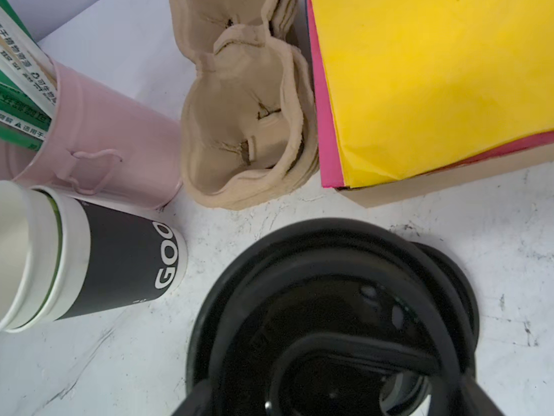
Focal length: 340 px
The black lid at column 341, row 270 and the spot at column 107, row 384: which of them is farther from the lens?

the spot at column 107, row 384

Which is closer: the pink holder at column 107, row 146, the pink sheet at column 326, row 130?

The pink sheet is in front.

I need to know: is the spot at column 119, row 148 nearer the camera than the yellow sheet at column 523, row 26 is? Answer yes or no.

No

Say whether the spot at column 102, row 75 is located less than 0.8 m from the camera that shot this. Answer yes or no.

Yes

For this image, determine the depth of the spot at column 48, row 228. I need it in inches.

Looks like 8.9 in.

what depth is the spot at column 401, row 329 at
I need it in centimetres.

8.7 cm, roughly.

